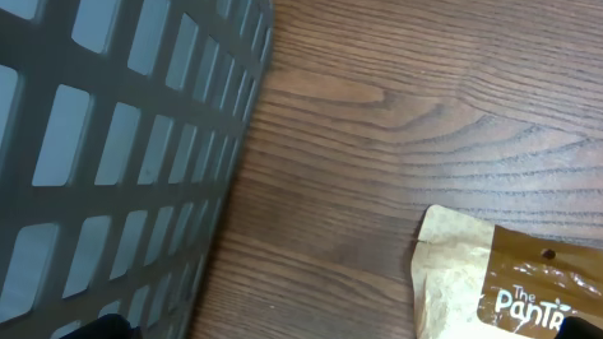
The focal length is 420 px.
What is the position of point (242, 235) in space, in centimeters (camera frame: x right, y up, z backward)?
(-4.1, -4.7, -29.4)

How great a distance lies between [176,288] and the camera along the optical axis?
9.46 inches

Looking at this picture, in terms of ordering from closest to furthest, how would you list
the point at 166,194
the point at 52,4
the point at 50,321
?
the point at 52,4, the point at 50,321, the point at 166,194

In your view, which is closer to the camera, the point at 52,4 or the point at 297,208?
the point at 52,4

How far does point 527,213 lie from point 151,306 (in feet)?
0.748

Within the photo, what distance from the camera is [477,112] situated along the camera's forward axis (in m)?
0.263

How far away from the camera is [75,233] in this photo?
0.131 m

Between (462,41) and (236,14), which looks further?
(462,41)

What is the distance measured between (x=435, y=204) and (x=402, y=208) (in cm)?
2.2

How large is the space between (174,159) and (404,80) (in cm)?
16.2

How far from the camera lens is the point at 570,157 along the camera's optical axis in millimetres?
249

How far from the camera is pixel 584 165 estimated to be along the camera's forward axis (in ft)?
0.810

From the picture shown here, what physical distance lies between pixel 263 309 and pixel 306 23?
0.201 metres

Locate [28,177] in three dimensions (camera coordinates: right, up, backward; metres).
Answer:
(-0.067, -0.002, -0.107)

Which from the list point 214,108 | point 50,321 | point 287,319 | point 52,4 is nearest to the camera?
point 52,4

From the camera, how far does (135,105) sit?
0.143 meters

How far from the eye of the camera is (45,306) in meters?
0.127

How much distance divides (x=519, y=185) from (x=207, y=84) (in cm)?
19.8

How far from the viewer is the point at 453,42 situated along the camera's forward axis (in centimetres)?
26.9

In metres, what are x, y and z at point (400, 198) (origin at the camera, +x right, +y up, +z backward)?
(0.066, -0.019, -0.271)

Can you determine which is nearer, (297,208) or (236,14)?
(236,14)

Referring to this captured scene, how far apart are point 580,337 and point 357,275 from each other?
0.661 feet

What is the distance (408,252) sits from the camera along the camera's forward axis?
0.880 feet
